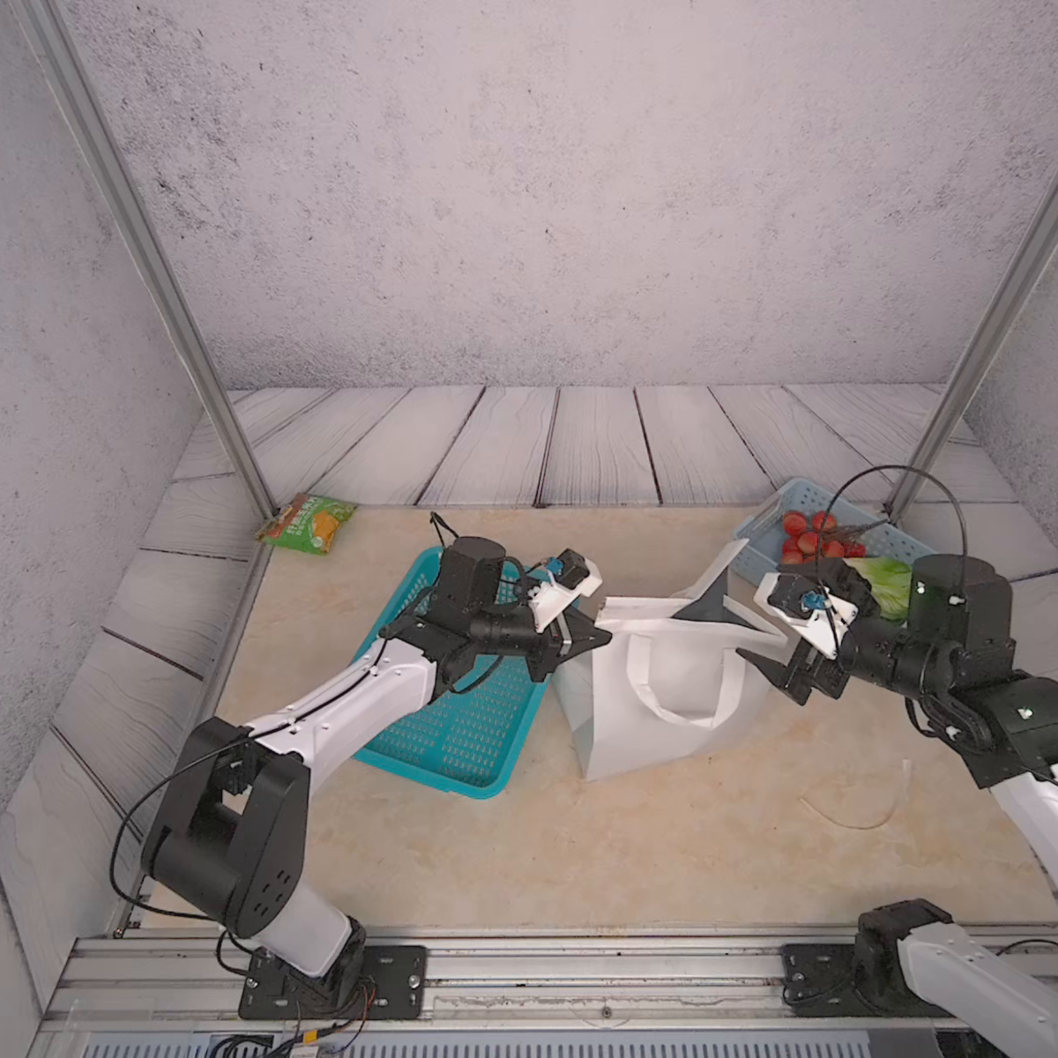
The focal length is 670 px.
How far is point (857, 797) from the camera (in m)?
0.891
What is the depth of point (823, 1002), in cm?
72.8
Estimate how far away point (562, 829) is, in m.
0.865
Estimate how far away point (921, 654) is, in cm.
55.2
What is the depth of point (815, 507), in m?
1.174
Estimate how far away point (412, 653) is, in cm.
61.6
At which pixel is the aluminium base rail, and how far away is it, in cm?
(629, 976), 76.1 cm
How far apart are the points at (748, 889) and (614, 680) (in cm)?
30.4
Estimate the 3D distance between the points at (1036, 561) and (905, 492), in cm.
32.2
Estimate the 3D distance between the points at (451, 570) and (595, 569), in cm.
15.9
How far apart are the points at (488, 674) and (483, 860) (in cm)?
25.4
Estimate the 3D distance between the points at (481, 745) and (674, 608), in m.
0.361
